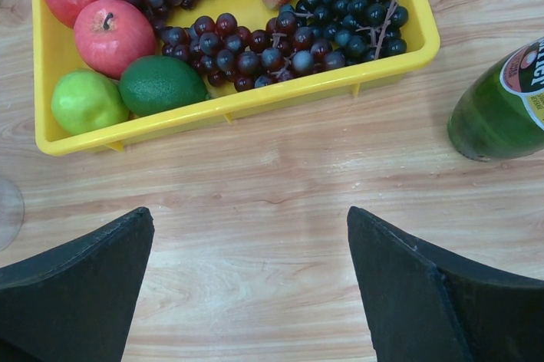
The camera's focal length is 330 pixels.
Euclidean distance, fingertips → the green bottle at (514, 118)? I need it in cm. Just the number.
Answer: 19.0
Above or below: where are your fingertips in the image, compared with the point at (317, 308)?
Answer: above
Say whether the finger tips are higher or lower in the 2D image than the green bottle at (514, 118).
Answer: lower
